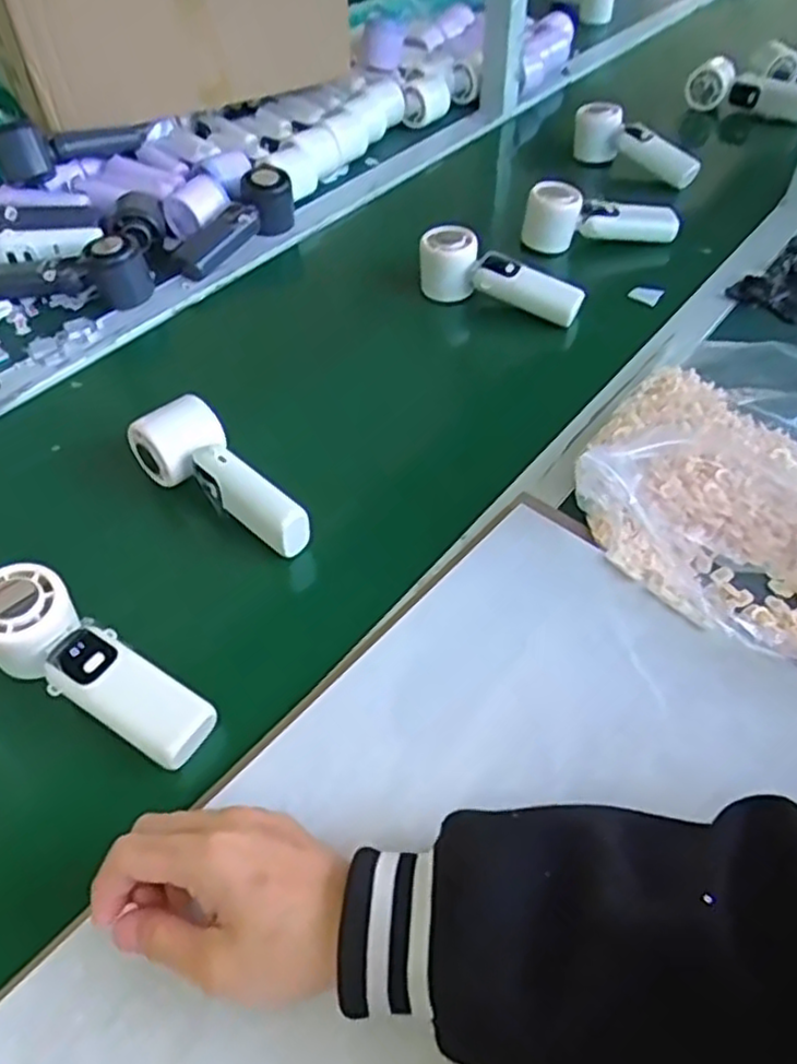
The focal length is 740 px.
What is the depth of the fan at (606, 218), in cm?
82.4
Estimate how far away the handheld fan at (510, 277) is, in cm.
74.4
